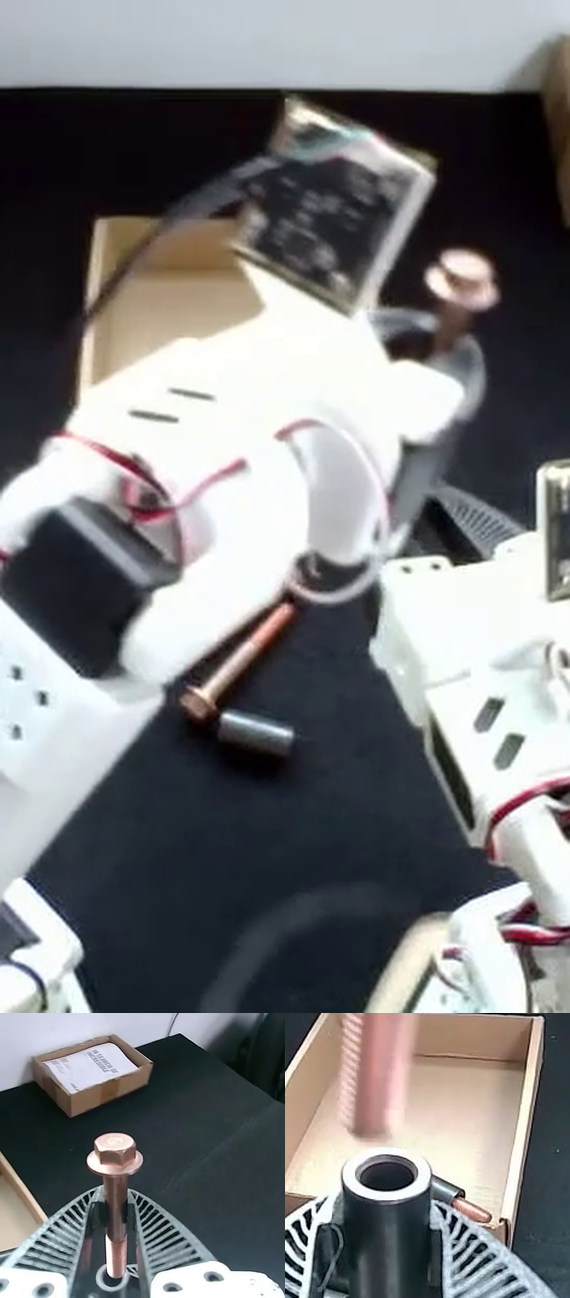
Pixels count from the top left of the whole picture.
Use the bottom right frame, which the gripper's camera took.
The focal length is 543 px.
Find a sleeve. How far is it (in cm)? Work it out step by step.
Position in the image: (383, 1256)
Opposite edges: (342, 1235), (429, 1235)
Span in the image = 429 − 342 = 87 px
True span ≈ 1.9 cm
Depth = focal length × true span ÷ span in the image = 543 × 1.9 ÷ 87 = 11.9 cm
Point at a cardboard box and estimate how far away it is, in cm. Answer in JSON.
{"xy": [524, 1109], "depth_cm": 30.3}
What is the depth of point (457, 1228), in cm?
11.9
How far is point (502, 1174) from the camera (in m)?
0.324
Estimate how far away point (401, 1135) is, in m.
0.357
